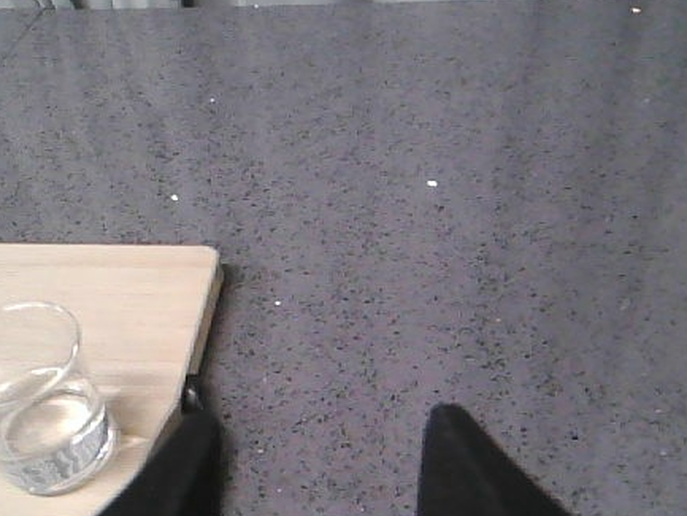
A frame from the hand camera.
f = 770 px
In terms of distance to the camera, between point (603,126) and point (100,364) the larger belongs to point (603,126).
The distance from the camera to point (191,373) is 340 millimeters.
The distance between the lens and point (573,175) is 454 millimeters.
